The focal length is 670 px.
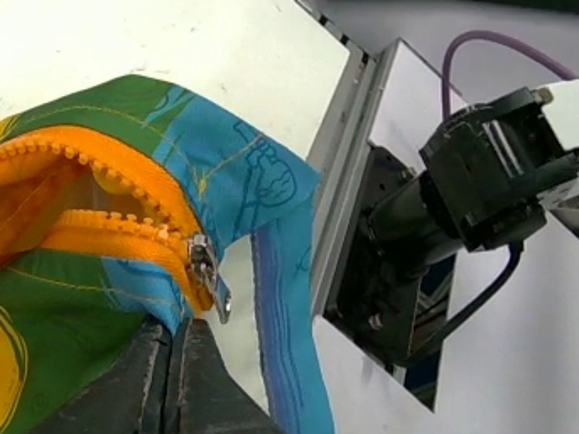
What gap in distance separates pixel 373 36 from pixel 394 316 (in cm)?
35.6

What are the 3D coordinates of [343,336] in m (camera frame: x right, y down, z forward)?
(0.035, 0.081, 0.450)

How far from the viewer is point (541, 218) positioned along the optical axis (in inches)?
16.91

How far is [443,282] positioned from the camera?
57.0 cm

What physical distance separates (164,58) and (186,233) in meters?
0.36

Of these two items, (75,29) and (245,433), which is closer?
(245,433)

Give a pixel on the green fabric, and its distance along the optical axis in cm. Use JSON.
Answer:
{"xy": [54, 325], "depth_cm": 14.7}

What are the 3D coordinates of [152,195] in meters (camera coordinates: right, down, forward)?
(-0.029, -0.005, 0.139)

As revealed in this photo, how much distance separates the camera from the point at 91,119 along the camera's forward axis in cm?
14.7

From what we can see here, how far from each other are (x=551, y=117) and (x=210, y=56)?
9.64 inches

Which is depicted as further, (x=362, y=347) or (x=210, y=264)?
(x=362, y=347)

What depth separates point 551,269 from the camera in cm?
71.4

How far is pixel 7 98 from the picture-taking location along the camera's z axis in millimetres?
370

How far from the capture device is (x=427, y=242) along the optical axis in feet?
1.61

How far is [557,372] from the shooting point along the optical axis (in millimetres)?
623

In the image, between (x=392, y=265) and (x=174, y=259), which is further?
(x=392, y=265)

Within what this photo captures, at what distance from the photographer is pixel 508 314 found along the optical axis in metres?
0.62

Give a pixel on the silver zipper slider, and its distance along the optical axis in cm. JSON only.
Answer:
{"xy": [210, 274], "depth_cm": 14.9}
